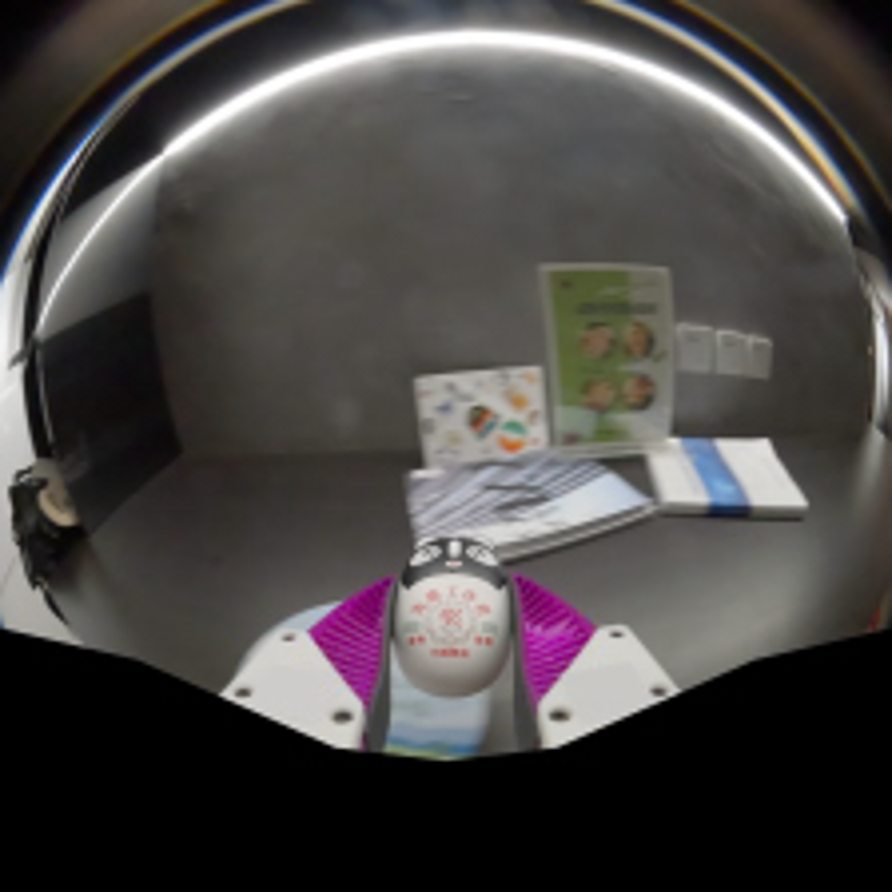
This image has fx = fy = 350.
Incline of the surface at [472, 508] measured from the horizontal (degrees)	1 degree
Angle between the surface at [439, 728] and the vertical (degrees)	88 degrees
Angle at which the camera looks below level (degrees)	24 degrees
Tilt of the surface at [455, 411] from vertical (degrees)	16 degrees
